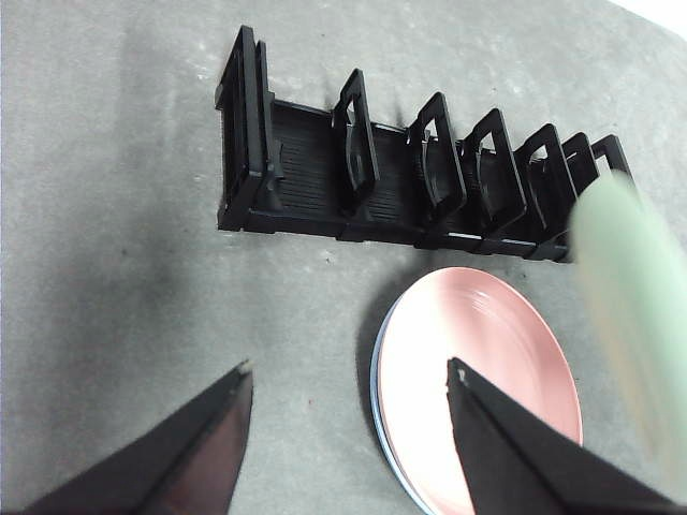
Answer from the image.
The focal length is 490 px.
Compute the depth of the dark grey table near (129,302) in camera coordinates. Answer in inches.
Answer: approx. 12.1in
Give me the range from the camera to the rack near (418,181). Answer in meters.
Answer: approx. 0.445m
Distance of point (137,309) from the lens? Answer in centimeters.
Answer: approx. 30.8cm
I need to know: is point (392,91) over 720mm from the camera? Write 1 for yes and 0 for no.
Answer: 0
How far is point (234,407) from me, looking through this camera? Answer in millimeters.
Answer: approx. 104mm
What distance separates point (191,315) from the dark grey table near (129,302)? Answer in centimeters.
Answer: approx. 3.8cm
